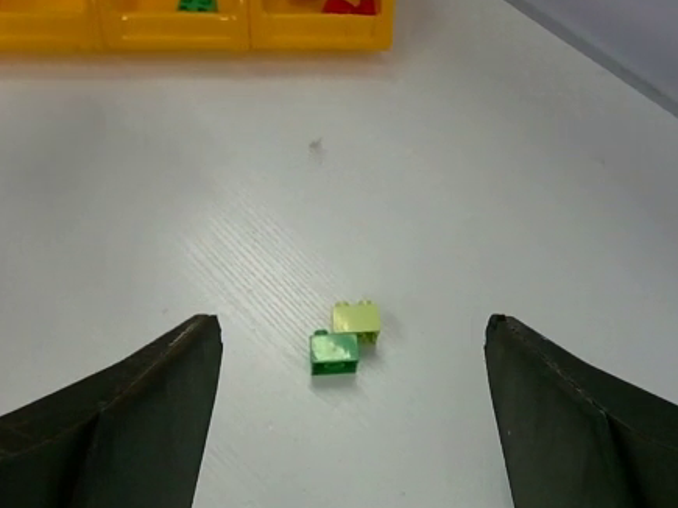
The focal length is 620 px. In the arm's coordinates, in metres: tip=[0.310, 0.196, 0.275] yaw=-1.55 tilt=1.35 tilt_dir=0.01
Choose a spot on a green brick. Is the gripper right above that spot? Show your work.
Green brick: at (332, 352)
Where the gripper would land: (321, 477)
Gap right in the picture ≈ 0.005 m
Gap up in the picture ≈ 0.073 m
Picture right, in the arm's axes = (cos(yaw), sin(yaw)) = (cos(-1.55), sin(-1.55)) = (0.021, -1.000)
Picture up, in the arm's axes = (-sin(yaw), cos(yaw)) = (1.000, 0.021)
Move = gap right × picture right + gap up × picture up = 0.005 × (0.021, -1.000) + 0.073 × (1.000, 0.021) = (0.073, -0.003) m
New position = tip + move = (0.310, 0.196) + (0.073, -0.003) = (0.383, 0.193) m
Length of the move = √(0.073² + (-0.003)²) = 0.073 m
Lined up (within 0.02 m)? 0.073 ≥ 0.02, so no
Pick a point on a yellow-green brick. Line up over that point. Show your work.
Yellow-green brick: at (356, 320)
Where the gripper would land: (321, 477)
Gap right in the picture ≈ 0.019 m
Gap up in the picture ≈ 0.096 m
Picture right, in the arm's axes = (cos(yaw), sin(yaw)) = (cos(-1.55), sin(-1.55)) = (0.021, -1.000)
Picture up, in the arm's axes = (-sin(yaw), cos(yaw)) = (1.000, 0.021)
Move = gap right × picture right + gap up × picture up = 0.019 × (0.021, -1.000) + 0.096 × (1.000, 0.021) = (0.096, -0.017) m
New position = tip + move = (0.310, 0.196) + (0.096, -0.017) = (0.406, 0.179) m
Length of the move = √(0.096² + (-0.017)²) = 0.097 m
Lined up before moving (within 0.02 m)? 0.097 ≥ 0.02, so no
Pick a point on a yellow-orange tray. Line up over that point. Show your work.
Yellow-orange tray: at (170, 35)
Where the gripper would land: (321, 477)
Gap right in the picture ≈ -0.136 m
Gap up in the picture ≈ 0.339 m
Picture right, in the arm's axes = (cos(yaw), sin(yaw)) = (cos(-1.55), sin(-1.55)) = (0.021, -1.000)
Picture up, in the arm's axes = (-sin(yaw), cos(yaw)) = (1.000, 0.021)
Move = gap right × picture right + gap up × picture up = -0.136 × (0.021, -1.000) + 0.339 × (1.000, 0.021) = (0.336, 0.143) m
New position = tip + move = (0.310, 0.196) + (0.336, 0.143) = (0.646, 0.339) m
Length of the move = √(0.336² + 0.143²) = 0.365 m
Lined up before moving (within 0.02 m)? 0.365 ≥ 0.02, so no
